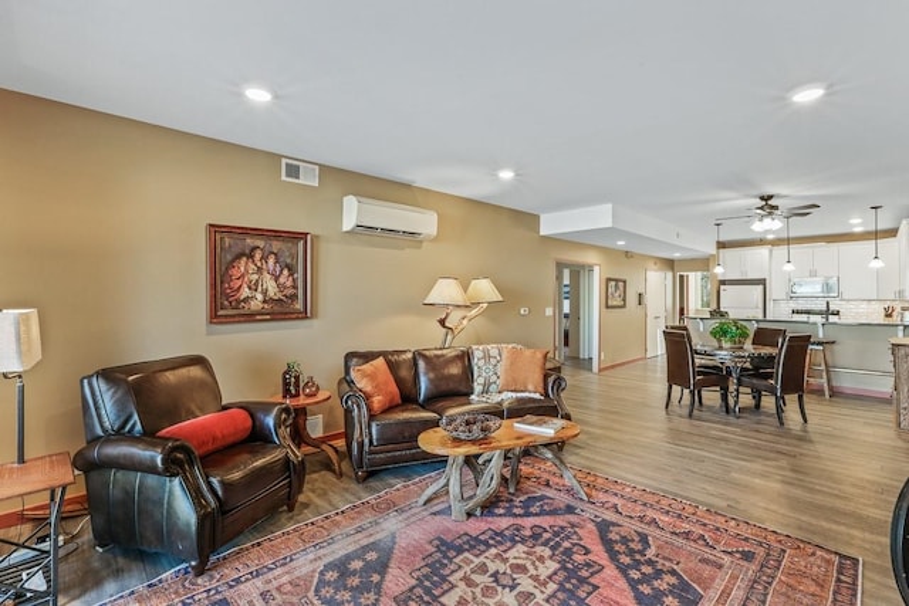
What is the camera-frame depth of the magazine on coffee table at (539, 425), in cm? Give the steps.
Opposite edges: (514, 422), (564, 427)
Actual span across the view ≈ 33.0 cm
Span in the image = √((564 − 514)² + (427 − 422)²) = 50 px
Focal length ≈ 450 px
Distance from the camera = focal length × actual span / span in the image = 450 × 33.0 / 50 = 297.0 cm
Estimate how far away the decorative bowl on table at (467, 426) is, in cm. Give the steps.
Opposite edges: (440, 425), (501, 425)
Actual span across the view ≈ 38.4 cm
Span in the image = 501 − 440 = 61 px
Distance from the camera = focal length × actual span / span in the image = 450 × 38.4 / 61 = 283.3 cm
